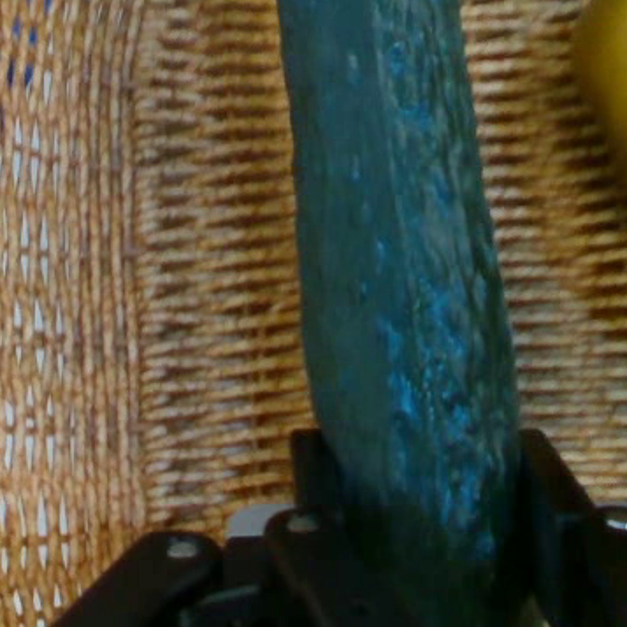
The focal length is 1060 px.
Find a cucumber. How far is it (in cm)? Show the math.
Location: (404, 317)
Edge pixels: (300, 278), (496, 259)
Apparent span = sqrt((496 - 300)^2 + (278 - 259)^2) = 197 px
Real span ≈ 3.0 cm
Depth = focal length * real span / apparent span = 1060 * 3.0 / 197 = 16.1 cm
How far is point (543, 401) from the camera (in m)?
0.232
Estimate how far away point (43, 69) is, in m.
0.239
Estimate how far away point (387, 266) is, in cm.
15.5
